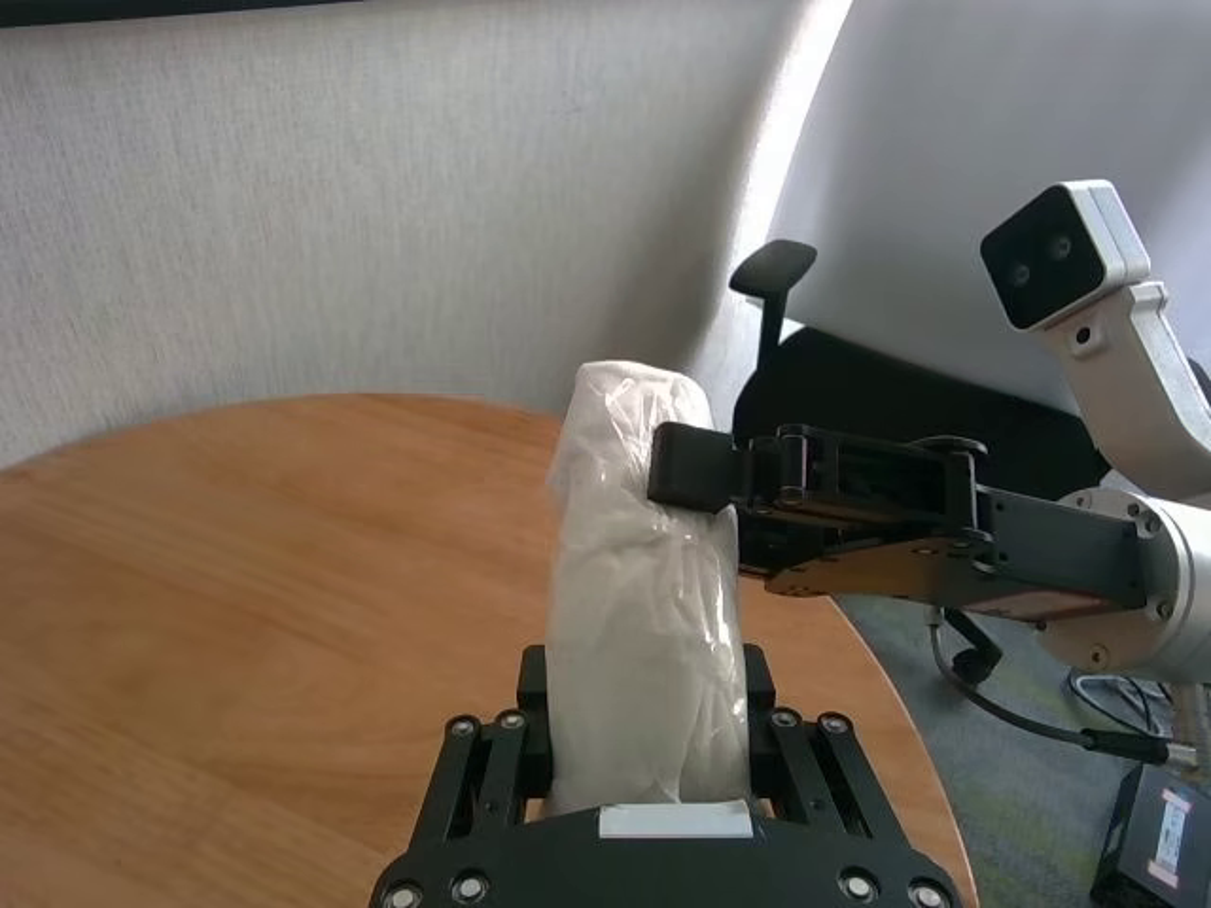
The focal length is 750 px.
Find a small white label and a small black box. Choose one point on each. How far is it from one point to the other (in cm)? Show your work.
Small white label: at (625, 821), depth ≈ 10.6 cm
Small black box: at (1155, 865), depth ≈ 107.0 cm
Offset across the image ≈ 96.7 cm
Depth offset = 107.0 - 10.6 = 96.4 cm
Total distance = √(offset across the image² + depth offset²) = √(96.7² + 96.4²) = 136.5 cm
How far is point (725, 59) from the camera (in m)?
0.986
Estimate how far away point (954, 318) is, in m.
1.220
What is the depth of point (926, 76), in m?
1.093
